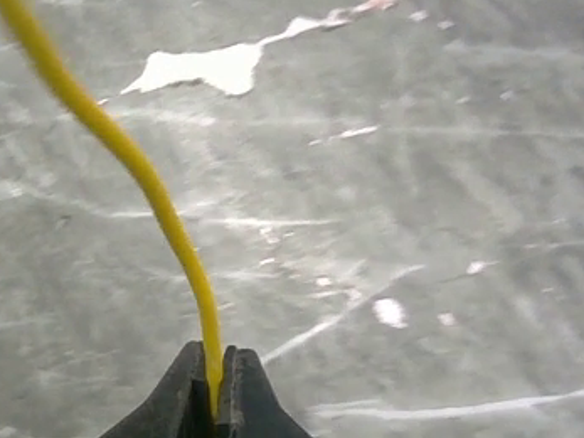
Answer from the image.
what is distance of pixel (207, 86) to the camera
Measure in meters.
Looks like 0.201 meters.
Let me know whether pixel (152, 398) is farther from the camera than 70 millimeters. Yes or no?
Yes
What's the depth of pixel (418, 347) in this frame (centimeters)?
I'd say 18.3 centimeters.
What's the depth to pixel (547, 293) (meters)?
0.200 meters or so.
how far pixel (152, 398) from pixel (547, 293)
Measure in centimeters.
roughly 12.8 centimeters
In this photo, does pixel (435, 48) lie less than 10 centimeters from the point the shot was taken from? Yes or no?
No
